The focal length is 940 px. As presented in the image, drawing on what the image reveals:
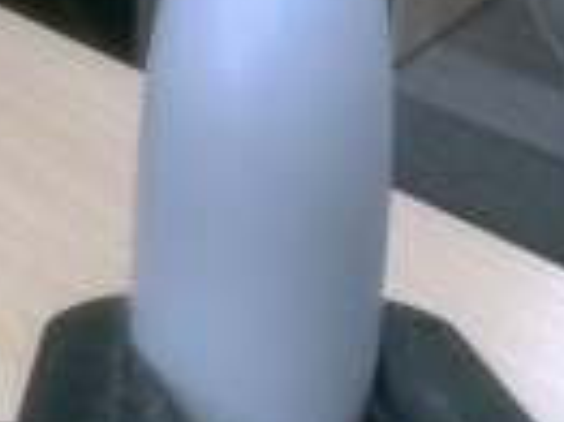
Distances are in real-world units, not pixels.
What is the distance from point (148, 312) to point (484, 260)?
1.094ft

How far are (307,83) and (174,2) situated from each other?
15 mm

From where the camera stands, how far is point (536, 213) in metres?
1.656

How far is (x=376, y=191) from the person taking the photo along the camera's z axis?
0.292 ft

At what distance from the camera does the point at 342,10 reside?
84mm

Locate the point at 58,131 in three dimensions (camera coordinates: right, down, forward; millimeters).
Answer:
(-111, -39, 458)

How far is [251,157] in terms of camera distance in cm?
8.3

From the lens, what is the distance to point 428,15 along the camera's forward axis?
1.988m

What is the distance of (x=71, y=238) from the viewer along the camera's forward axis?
15.49 inches

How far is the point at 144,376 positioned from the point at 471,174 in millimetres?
1679

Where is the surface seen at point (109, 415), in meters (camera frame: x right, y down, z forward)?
(-0.014, 0.017, 0.075)

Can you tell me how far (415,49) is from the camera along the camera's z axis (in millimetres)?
2010

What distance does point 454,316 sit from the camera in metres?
0.379

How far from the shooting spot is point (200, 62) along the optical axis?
8.3 centimetres

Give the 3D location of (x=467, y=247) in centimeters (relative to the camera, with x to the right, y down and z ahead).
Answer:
(7.7, 1.7, 41.4)

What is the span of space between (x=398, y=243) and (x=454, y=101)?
59.50 inches

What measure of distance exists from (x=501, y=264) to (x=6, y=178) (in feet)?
0.726
